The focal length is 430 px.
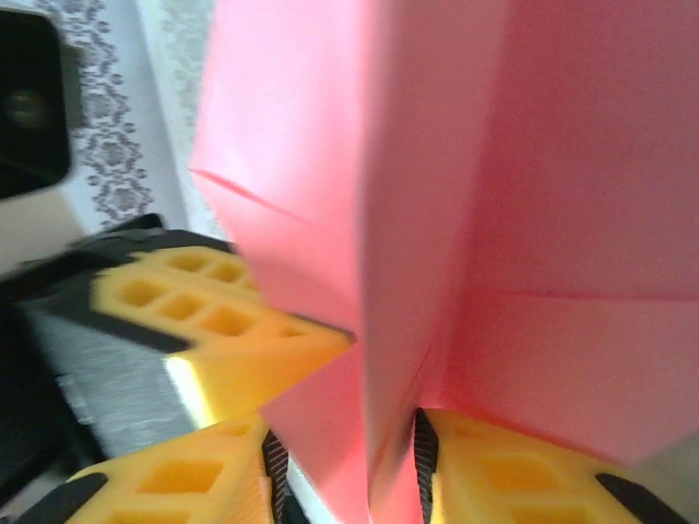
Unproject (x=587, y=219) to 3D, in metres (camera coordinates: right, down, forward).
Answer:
(0.041, -0.008, 0.073)

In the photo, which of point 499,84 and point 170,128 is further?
point 170,128

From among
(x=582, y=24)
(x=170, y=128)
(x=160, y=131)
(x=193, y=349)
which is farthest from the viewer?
(x=160, y=131)

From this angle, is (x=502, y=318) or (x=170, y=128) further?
(x=170, y=128)

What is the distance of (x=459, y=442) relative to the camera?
73 mm

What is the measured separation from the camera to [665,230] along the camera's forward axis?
63 millimetres

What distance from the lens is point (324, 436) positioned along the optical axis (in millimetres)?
88

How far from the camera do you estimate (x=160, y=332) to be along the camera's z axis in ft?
0.29

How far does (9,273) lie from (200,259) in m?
0.04

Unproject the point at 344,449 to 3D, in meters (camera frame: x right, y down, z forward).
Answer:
(-0.001, 0.039, 0.091)

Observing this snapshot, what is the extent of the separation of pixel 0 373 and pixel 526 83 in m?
0.13

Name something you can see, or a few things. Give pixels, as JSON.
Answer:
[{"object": "paper", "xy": [437, 197]}]

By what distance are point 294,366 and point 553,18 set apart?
7.9 centimetres

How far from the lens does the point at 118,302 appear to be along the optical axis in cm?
9.7

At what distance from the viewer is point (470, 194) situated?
0.09 meters

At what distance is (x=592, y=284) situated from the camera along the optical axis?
0.246 feet

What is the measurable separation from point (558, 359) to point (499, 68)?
5.7 cm

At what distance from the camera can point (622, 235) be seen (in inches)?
2.70
